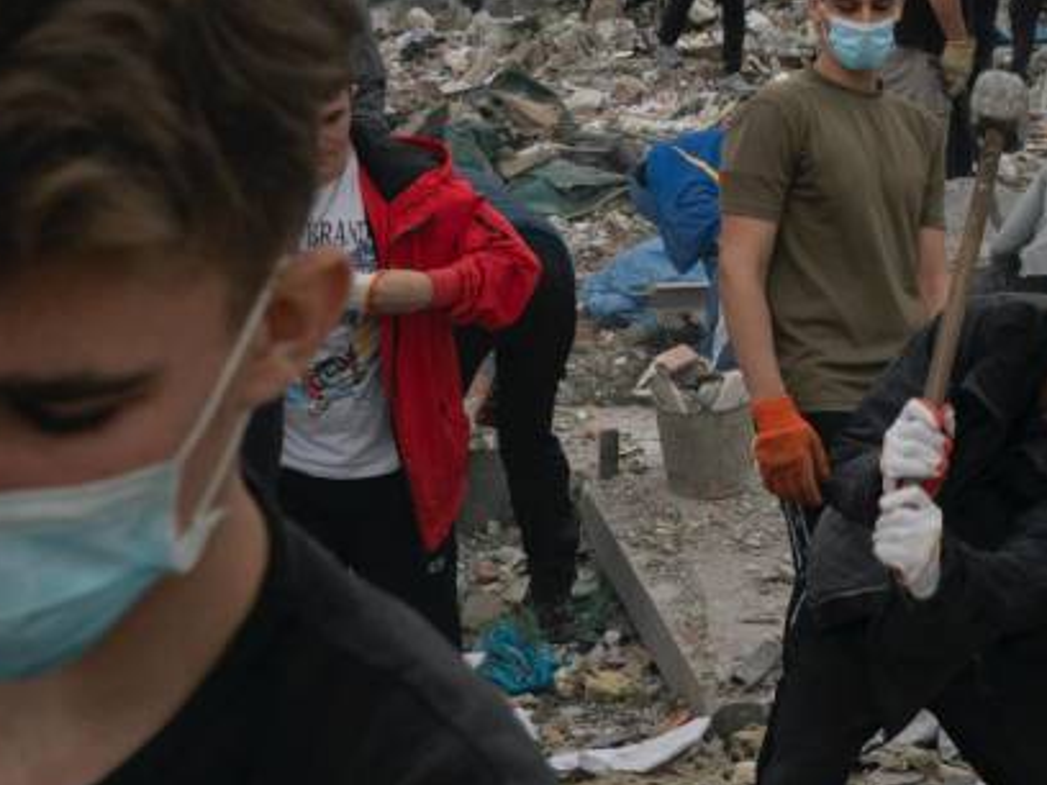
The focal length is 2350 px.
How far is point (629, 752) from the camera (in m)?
5.22
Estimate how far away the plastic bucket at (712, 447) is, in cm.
638.7
